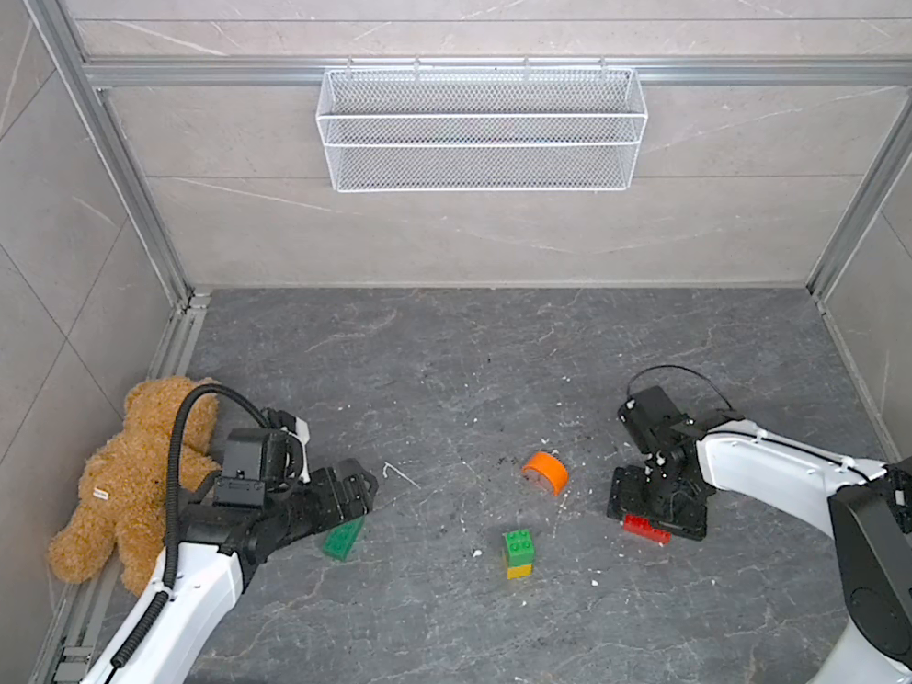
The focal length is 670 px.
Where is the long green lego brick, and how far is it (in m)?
(339, 541), 0.908 m
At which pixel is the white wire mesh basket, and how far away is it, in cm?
(377, 141), 95.5 cm
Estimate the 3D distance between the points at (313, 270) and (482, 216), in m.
0.336
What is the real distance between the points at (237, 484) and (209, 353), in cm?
55.4
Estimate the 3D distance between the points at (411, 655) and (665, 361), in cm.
61.8
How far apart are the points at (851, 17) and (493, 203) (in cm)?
56.2
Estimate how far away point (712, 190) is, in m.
1.111
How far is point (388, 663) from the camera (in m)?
0.827
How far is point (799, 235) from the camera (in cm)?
118.7
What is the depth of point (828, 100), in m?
0.992
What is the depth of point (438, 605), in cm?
87.3
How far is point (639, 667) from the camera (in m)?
0.823
